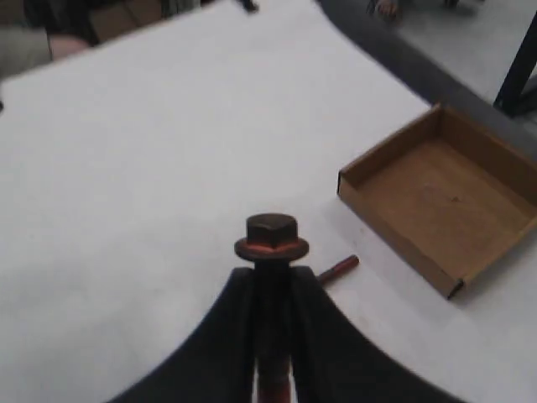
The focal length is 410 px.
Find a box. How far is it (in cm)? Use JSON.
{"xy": [444, 196], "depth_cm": 46.5}
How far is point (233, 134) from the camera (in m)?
0.559
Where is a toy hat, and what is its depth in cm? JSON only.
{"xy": [272, 239], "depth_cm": 10.5}
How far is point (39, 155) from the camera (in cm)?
56.3
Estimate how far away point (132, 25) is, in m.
1.849
